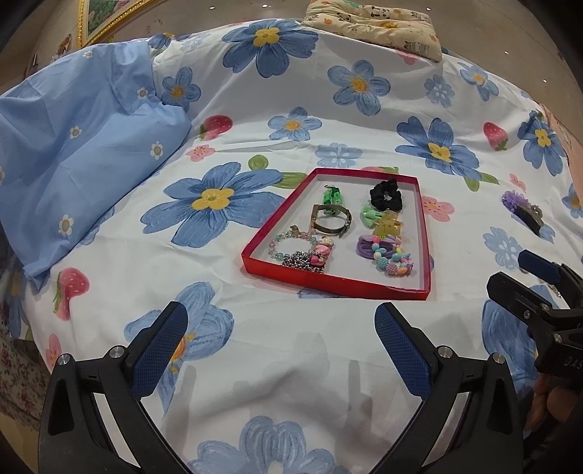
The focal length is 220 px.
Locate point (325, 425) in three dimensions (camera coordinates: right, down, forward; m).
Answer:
(0.029, 0.121, 0.107)

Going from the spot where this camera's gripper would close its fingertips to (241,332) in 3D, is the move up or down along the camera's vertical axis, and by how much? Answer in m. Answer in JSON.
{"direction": "down", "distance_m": 0.032}

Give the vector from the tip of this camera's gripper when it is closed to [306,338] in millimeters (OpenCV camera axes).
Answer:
(18, 34, 15)

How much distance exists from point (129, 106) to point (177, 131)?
231 millimetres

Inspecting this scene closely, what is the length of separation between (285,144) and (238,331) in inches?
19.39

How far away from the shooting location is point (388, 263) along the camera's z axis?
0.787 feet

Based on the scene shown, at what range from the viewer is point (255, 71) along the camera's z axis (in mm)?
506

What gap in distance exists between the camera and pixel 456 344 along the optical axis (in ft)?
0.43

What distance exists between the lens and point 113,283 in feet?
0.82

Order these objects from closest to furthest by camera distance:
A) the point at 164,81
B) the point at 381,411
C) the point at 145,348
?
the point at 145,348 → the point at 381,411 → the point at 164,81

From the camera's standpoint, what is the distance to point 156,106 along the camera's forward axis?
0.57 metres

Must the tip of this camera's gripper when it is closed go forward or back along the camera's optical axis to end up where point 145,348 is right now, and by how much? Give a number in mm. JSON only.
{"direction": "back", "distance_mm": 64}

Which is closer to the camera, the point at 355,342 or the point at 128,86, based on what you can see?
the point at 355,342

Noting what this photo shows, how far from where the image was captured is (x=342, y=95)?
508 millimetres

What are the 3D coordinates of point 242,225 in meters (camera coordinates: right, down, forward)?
(-0.058, -0.021, 0.332)

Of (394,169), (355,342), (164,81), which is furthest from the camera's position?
(164,81)

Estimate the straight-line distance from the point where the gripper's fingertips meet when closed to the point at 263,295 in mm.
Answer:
70

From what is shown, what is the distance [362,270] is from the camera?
0.25 metres

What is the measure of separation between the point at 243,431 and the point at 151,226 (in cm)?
36.0

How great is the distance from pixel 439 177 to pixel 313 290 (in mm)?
402

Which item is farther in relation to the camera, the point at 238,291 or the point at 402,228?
the point at 402,228

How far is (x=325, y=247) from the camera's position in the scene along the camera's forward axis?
27.4 cm

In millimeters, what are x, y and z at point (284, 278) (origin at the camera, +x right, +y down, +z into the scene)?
(4, 42, 245)

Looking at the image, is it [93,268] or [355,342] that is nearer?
[355,342]

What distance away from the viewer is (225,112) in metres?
0.60

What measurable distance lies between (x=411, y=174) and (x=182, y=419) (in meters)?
0.53
